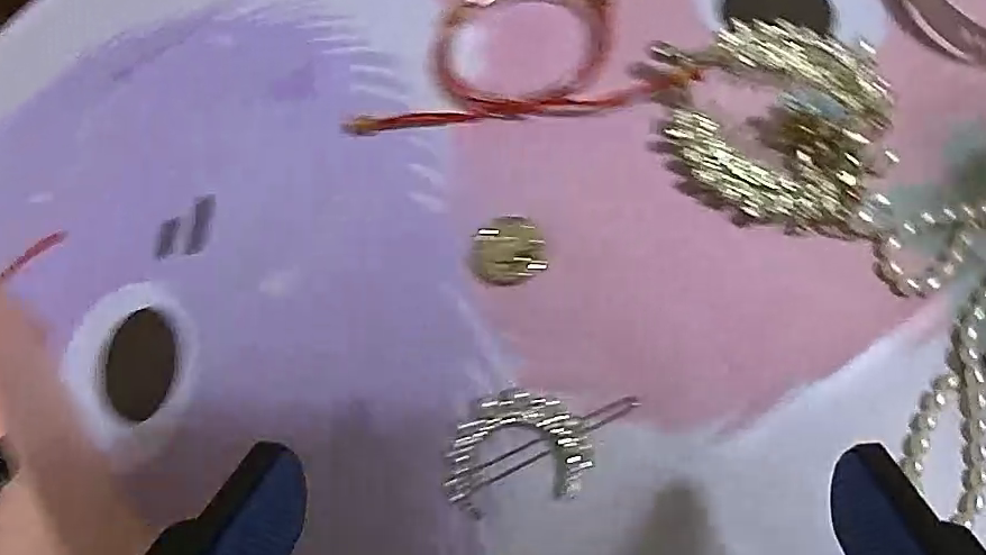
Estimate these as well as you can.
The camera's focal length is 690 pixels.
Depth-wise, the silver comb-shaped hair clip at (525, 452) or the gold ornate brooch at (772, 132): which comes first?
The silver comb-shaped hair clip is the nearer one.
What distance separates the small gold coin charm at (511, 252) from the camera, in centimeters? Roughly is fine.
19 centimeters.
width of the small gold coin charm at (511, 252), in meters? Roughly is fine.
The small gold coin charm at (511, 252): about 0.02 meters.
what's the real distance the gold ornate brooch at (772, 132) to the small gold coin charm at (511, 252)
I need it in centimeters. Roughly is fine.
Roughly 8 centimeters in a straight line.
